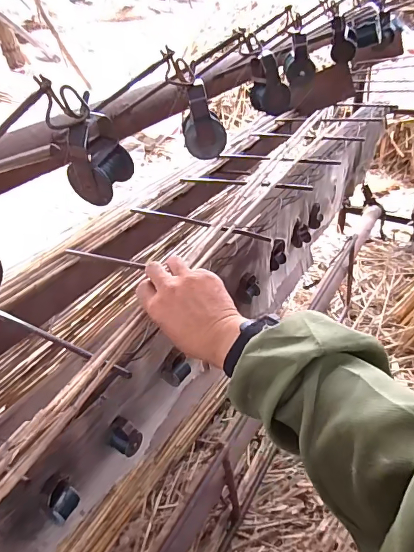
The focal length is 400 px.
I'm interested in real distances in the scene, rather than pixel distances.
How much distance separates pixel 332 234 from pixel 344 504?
2.084m

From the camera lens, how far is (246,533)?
1.086 meters

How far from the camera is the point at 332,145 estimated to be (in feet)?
4.242

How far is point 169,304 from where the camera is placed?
1.282 feet

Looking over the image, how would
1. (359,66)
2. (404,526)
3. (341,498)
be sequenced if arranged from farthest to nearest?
(359,66) → (341,498) → (404,526)

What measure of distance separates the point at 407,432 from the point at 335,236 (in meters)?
2.097

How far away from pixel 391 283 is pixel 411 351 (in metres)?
0.401

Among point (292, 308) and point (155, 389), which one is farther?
point (292, 308)

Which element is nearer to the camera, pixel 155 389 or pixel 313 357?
pixel 313 357

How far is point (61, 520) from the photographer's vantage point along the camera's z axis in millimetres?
641

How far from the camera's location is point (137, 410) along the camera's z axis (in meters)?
0.799

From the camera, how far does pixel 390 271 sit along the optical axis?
1.862 meters

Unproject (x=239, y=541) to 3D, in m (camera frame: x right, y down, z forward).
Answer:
(0.087, 0.707, 1.072)

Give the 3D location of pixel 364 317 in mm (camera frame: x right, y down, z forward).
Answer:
(674, 177, 1717)

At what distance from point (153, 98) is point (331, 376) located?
598mm

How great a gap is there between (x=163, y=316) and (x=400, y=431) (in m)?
0.226

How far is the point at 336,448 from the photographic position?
0.895ft

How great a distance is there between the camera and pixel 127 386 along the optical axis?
0.723 m

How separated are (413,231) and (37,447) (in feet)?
6.760

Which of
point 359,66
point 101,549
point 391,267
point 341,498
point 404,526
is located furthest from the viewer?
point 391,267

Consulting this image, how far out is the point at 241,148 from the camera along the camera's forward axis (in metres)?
1.026

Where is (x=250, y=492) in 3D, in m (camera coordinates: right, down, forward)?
(0.124, 0.613, 1.136)

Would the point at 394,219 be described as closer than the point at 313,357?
No
